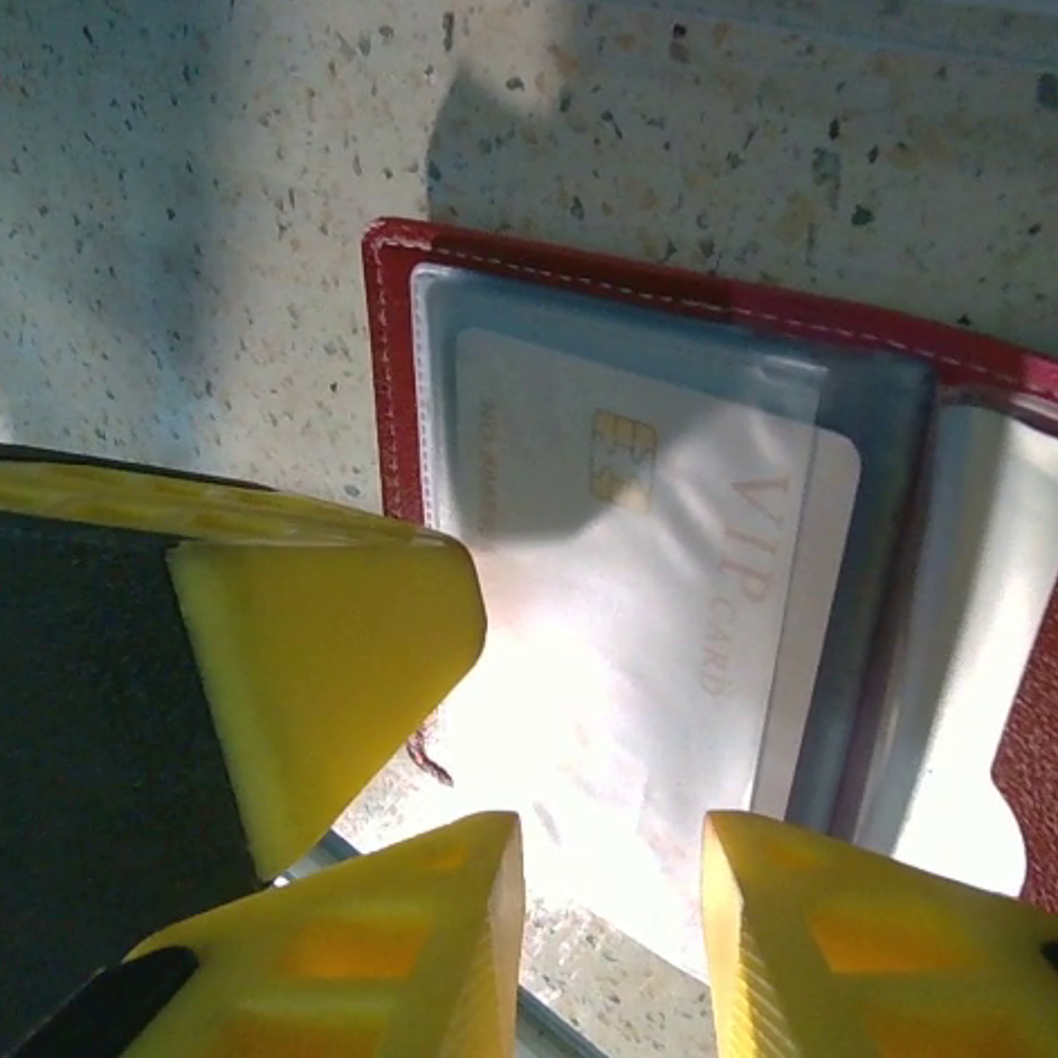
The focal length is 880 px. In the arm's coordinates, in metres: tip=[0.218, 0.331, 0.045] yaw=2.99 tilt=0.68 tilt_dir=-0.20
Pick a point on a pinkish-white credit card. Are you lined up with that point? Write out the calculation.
Pinkish-white credit card: pixel (652, 632)
Where the gripper would land if lowered straight down: (727, 744)
Offset right in the picture ~ -0.011 m
Offset up in the picture ~ 0.012 m
Picture right, in the arm's axes = (cos(yaw), sin(yaw)) = (cos(2.99), sin(2.99)) = (-0.989, 0.151)
Picture up, in the arm's axes = (-sin(yaw), cos(yaw)) = (-0.151, -0.989)
Move = offset right * picture right + offset up * picture up = -0.011 * (-0.989, 0.151) + 0.012 * (-0.151, -0.989) = (0.009, -0.014) m
Goal = tip + move = (0.218, 0.331) + (0.009, -0.014) = (0.227, 0.317) m
Length of the move = sqrt(0.009**2 + (-0.014)**2) = 0.017 m
Lined up (within 0.02 m)? 0.017 < 0.02, so yes
